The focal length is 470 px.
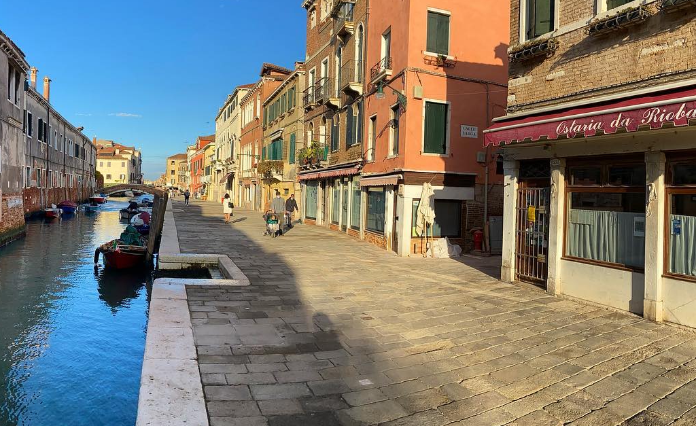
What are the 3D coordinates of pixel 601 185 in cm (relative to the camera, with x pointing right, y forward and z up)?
(394, 769, 46)

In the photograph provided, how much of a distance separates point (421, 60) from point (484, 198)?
4.69 m

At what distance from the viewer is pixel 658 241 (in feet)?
22.2

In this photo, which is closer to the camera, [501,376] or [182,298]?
[501,376]

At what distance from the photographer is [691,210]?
6546mm

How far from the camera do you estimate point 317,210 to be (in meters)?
23.3

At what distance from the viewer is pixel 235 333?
5.61m

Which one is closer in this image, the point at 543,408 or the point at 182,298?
the point at 543,408

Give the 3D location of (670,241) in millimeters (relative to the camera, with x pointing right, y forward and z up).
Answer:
(4318, 6744, -363)

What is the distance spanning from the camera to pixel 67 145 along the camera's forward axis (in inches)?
1662

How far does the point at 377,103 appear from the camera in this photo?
52.8ft

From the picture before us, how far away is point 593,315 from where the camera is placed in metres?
7.20

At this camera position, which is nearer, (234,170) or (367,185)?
(367,185)

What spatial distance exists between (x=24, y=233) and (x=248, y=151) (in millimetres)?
20696

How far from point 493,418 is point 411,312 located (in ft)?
10.5

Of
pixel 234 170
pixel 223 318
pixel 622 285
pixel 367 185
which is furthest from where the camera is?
pixel 234 170

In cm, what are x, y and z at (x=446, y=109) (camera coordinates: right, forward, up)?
(300, 1465, 326)

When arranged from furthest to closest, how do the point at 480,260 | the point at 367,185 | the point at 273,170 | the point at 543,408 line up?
the point at 273,170 → the point at 367,185 → the point at 480,260 → the point at 543,408

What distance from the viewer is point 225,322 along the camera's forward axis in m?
6.04

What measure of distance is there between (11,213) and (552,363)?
21.9 m

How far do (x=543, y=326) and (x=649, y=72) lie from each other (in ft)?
12.9

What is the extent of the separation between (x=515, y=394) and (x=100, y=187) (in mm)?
79554

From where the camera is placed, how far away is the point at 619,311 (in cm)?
740
